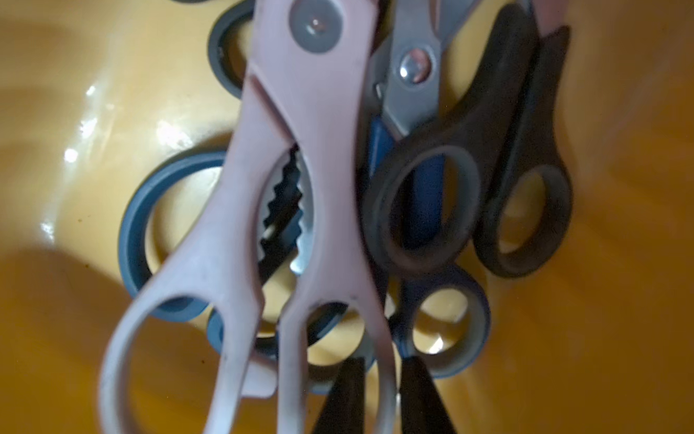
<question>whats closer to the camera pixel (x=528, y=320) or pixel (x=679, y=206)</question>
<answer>pixel (x=679, y=206)</answer>
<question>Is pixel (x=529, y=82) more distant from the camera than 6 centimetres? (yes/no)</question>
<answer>yes</answer>
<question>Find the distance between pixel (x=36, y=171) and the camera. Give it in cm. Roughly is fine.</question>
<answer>10 centimetres</answer>
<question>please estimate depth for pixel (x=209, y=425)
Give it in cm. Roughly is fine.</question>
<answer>10 centimetres</answer>
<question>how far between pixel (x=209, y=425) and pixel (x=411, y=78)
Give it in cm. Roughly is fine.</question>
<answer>10 centimetres</answer>
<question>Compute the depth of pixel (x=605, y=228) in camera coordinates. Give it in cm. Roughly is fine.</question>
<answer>9 centimetres</answer>
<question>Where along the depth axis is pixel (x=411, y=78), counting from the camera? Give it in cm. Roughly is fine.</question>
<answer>8 centimetres</answer>
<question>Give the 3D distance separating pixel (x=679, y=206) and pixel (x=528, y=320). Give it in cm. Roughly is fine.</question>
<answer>5 centimetres</answer>
